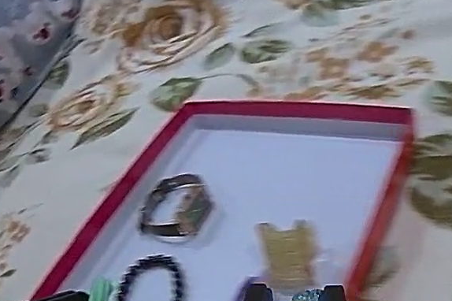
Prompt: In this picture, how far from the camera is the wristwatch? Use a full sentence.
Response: The wristwatch sits 347 mm from the camera.

